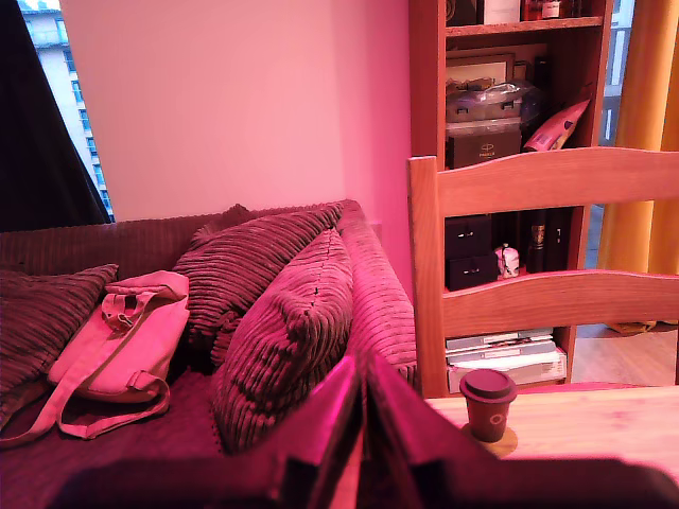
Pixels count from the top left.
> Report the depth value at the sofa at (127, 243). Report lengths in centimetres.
~124.6 centimetres
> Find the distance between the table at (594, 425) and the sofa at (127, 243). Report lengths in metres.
~1.180 metres
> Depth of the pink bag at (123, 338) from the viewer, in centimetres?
~93.6 centimetres
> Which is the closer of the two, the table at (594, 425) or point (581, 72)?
the table at (594, 425)
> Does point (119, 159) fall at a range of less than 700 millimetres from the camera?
nope
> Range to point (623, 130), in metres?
~1.461 metres
